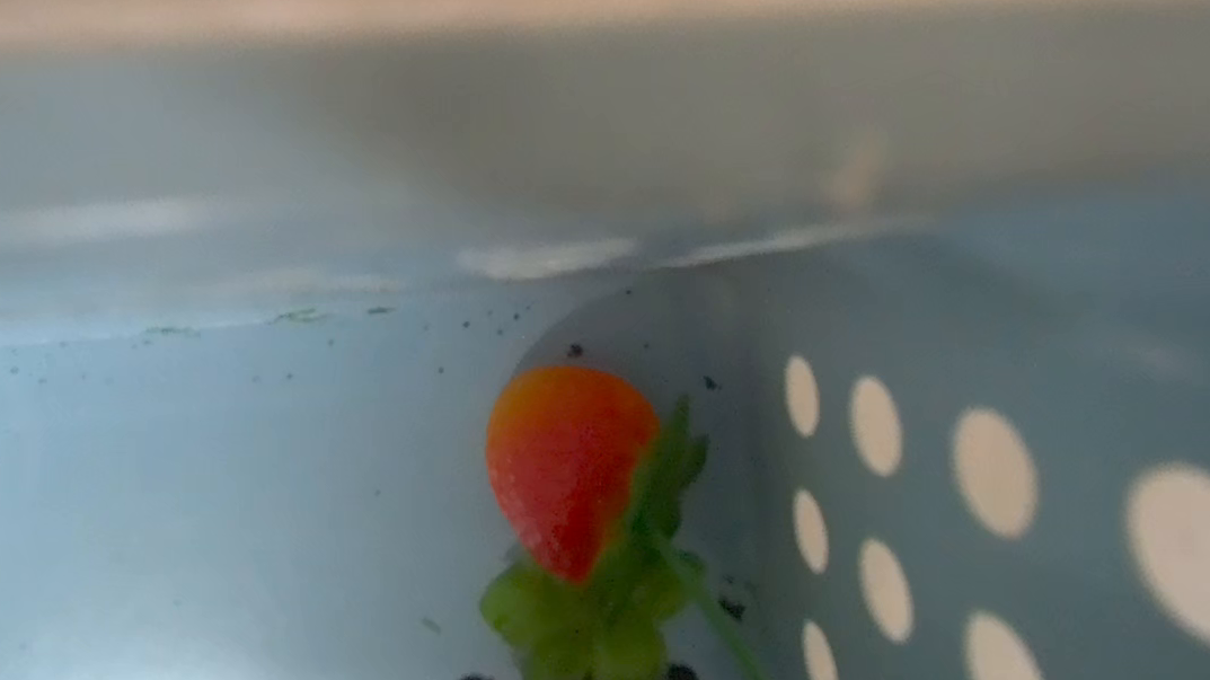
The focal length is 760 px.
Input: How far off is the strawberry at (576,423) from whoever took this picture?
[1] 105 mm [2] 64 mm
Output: 1
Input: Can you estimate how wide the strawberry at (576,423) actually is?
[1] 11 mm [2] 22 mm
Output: 2
